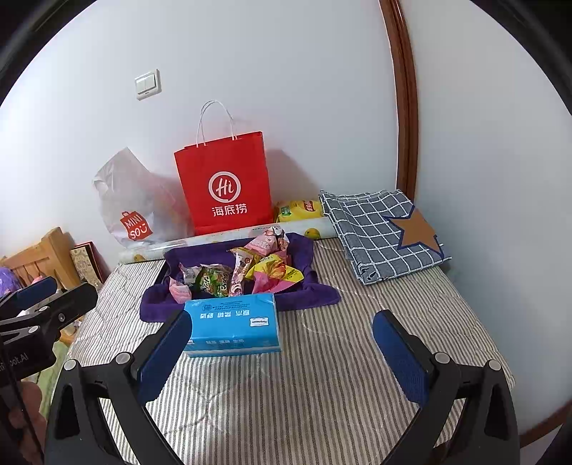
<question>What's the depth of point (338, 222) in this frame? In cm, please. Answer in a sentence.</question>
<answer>Point (338, 222) is at a depth of 49.6 cm.</answer>
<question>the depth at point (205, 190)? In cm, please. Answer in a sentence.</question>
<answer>In camera coordinates, point (205, 190) has a depth of 53.1 cm.</answer>
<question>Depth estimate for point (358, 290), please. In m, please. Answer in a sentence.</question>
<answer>Point (358, 290) has a depth from the camera of 0.407 m.</answer>
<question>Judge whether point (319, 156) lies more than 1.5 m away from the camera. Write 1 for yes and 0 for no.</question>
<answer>0</answer>
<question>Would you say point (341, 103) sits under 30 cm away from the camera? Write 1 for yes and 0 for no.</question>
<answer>0</answer>
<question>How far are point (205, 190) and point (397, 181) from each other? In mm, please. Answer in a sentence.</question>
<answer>Measured point to point, point (205, 190) and point (397, 181) are 630 mm apart.</answer>
